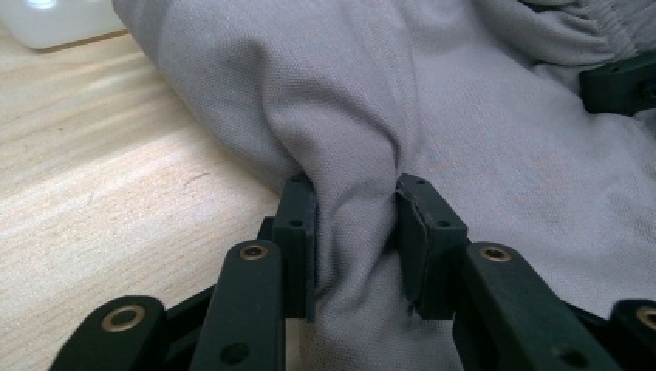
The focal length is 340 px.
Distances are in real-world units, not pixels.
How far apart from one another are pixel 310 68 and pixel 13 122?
4.09 inches

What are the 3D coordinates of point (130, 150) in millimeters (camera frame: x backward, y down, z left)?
(-115, -12, 68)

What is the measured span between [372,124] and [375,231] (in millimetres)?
30

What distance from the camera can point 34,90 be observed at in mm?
118

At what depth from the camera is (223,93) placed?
0.297ft

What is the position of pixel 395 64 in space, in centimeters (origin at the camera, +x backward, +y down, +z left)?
(-11.4, -4.1, -2.3)

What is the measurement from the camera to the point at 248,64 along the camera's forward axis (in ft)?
0.285

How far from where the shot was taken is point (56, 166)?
4.25 inches

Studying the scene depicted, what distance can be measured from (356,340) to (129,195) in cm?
8.4

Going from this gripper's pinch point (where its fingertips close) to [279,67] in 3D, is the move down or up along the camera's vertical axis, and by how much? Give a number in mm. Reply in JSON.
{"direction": "up", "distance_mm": 37}

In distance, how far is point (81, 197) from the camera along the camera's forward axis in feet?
0.345

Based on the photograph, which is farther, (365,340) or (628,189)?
(628,189)

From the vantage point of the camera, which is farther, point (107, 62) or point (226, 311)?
point (107, 62)

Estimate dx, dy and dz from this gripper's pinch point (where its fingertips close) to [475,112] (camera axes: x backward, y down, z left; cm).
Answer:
(-1.5, -3.6, -4.7)

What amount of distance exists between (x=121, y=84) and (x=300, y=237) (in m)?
0.102

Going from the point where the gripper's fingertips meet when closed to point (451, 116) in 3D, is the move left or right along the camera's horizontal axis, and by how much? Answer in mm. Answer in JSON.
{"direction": "right", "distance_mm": 36}

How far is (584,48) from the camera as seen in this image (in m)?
0.155

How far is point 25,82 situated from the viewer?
0.389 ft

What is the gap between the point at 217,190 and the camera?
4.49 inches

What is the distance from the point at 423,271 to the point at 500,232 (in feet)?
0.139

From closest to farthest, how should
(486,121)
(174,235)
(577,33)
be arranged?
(174,235) < (486,121) < (577,33)

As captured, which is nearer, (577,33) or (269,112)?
(269,112)

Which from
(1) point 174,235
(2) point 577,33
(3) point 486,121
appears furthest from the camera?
(2) point 577,33

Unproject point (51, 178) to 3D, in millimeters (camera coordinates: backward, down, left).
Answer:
(-106, -2, 88)

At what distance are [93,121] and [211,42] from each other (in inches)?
2.50

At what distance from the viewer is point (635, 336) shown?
0.054 metres

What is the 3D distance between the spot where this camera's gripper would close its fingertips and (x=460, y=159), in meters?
0.040
